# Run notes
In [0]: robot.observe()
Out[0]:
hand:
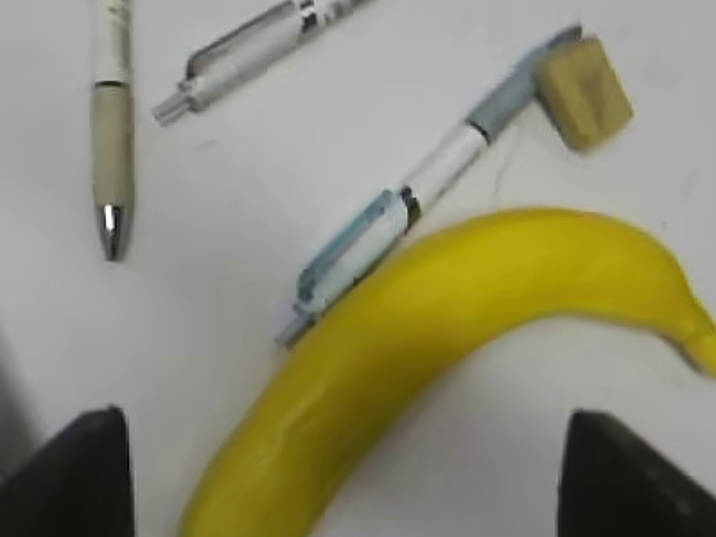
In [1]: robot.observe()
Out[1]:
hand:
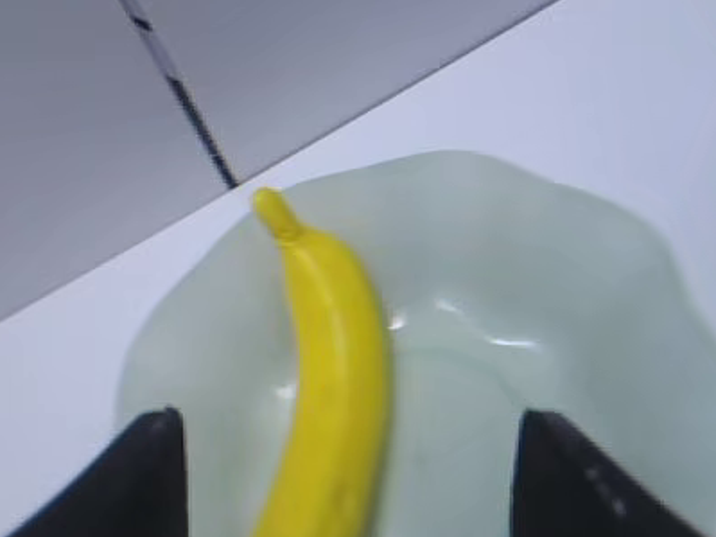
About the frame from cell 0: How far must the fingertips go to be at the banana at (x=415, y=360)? Approximately 12.8 cm.
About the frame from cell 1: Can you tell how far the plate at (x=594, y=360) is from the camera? Depth: 33.3 cm.
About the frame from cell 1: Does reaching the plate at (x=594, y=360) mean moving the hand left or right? That's right.
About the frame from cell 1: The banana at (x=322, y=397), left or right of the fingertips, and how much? Around 0.5 cm left.
